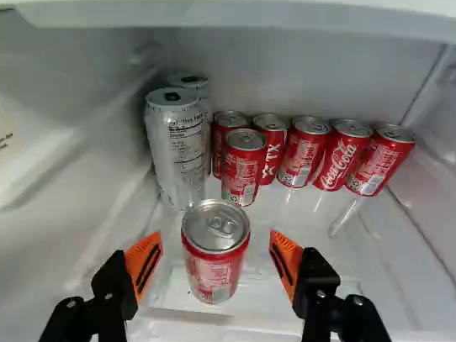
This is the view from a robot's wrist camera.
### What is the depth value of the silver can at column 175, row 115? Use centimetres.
19.5 cm

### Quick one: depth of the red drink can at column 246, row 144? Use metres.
0.246 m

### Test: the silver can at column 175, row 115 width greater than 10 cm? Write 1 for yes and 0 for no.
0

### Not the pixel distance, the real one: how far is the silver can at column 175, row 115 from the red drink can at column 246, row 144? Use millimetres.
93 mm

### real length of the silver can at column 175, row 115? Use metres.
0.146 m

